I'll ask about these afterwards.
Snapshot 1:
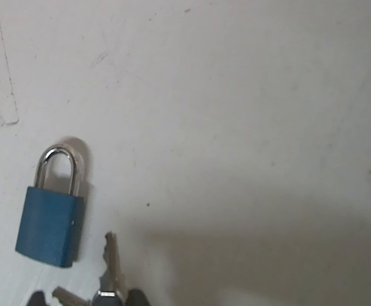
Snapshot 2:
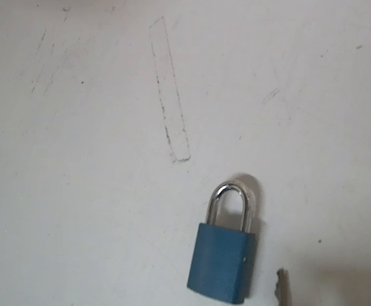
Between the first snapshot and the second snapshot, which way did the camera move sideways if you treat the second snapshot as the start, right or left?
right
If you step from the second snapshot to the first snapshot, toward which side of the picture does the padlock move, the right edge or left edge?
left edge
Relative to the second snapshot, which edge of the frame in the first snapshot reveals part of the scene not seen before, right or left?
right
